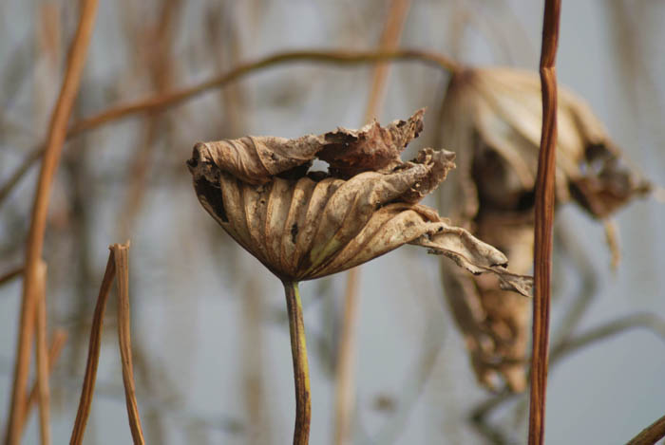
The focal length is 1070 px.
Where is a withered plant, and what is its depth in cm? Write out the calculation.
Pixel: (508, 198)
Edge pixels: (488, 386), (534, 73)
Size in the image = √((534 − 488)² + (386 − 73)²) = 316 px
Real size ≈ 31.1 cm
Distance from the camera = focal length × real size / size in the image = 1070 × 31.1 / 316 = 105.3 cm
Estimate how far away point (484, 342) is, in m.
1.005
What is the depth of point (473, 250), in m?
0.574
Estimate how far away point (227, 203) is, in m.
0.568
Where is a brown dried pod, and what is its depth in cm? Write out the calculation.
Pixel: (333, 201)
Edge pixels: (194, 178), (527, 278)
Size in the image = √((527 − 194)² + (278 − 178)²) = 348 px
Real size ≈ 18.4 cm
Distance from the camera = focal length × real size / size in the image = 1070 × 18.4 / 348 = 56.6 cm
